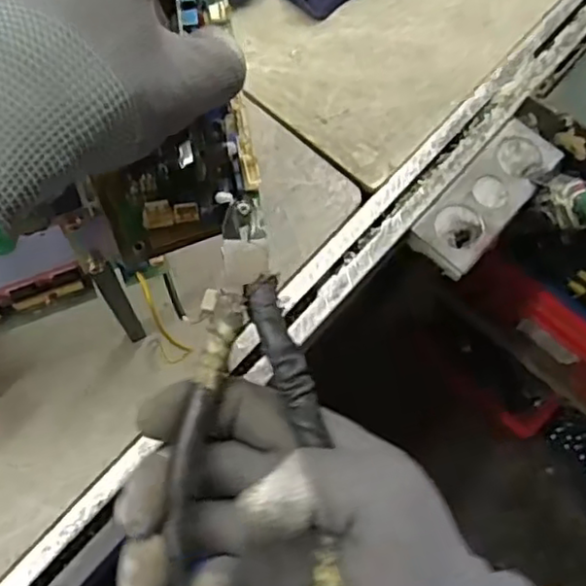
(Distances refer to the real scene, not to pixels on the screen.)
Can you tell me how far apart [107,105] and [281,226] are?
334 mm

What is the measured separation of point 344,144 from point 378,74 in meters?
0.09

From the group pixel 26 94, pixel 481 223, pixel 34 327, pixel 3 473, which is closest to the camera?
pixel 26 94

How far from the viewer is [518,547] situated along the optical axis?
1.15 m

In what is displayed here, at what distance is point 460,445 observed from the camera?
1108 millimetres

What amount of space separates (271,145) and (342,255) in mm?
116

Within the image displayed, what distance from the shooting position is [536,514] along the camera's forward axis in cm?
120.1

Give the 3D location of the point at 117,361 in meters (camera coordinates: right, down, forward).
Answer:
(-0.131, 0.050, 0.479)

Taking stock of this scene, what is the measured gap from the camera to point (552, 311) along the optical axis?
79.0cm

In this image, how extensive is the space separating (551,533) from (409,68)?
35.97 inches

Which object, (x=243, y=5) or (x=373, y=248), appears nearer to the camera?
(x=373, y=248)

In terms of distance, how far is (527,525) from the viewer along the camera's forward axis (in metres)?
1.19

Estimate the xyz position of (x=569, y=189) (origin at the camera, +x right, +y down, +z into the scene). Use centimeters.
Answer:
(22.1, -8.4, 53.5)

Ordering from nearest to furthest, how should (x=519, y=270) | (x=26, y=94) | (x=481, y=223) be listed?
(x=26, y=94)
(x=481, y=223)
(x=519, y=270)

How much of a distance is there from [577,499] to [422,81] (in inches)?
35.63

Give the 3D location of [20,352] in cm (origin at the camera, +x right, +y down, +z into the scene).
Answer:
(-20.7, 4.4, 48.4)

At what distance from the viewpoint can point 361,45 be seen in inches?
23.45

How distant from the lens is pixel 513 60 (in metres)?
0.60

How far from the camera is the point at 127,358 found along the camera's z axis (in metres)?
0.48

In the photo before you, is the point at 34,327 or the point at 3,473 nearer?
the point at 3,473

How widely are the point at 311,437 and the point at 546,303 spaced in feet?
2.01

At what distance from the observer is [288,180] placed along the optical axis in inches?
21.42

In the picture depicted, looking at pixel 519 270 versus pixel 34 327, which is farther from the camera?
pixel 519 270
